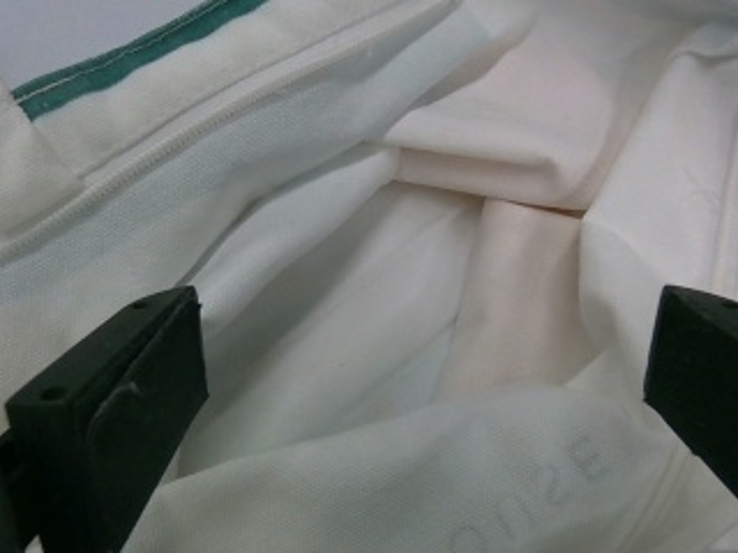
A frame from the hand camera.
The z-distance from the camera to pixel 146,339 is 75 mm.
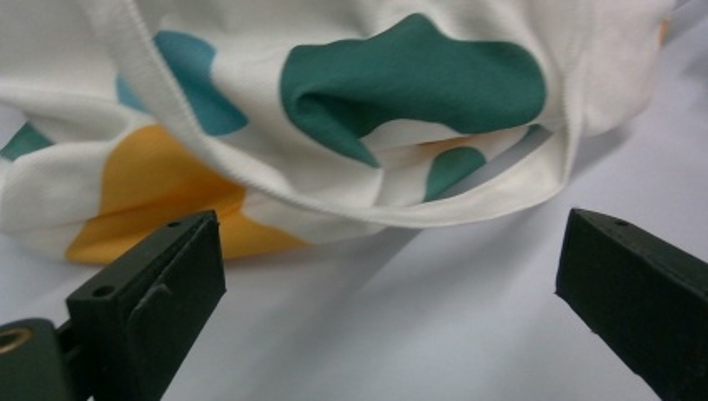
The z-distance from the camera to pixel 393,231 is 184 mm.
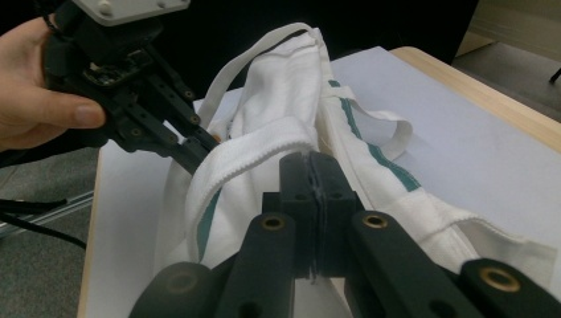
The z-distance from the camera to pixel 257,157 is 123 mm.
